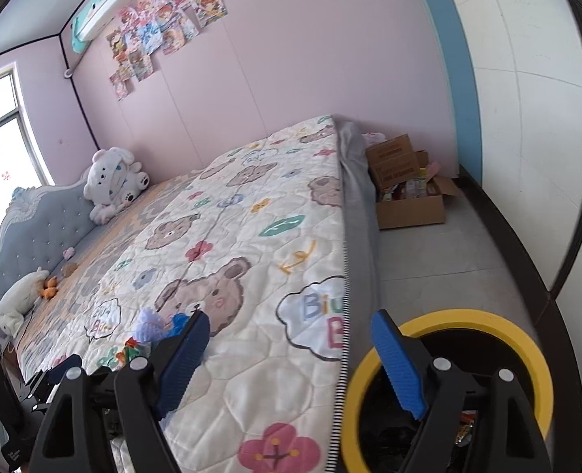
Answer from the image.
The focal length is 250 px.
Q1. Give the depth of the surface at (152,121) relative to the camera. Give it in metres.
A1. Around 1.657 m.

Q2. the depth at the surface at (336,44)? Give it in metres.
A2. It's about 1.107 m away.

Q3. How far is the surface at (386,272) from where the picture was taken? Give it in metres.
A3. About 1.084 m.

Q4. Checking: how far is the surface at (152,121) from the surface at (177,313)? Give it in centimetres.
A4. Somewhere around 189.5 cm.

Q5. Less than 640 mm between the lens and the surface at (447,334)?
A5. yes

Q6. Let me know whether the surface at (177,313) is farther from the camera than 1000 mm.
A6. no

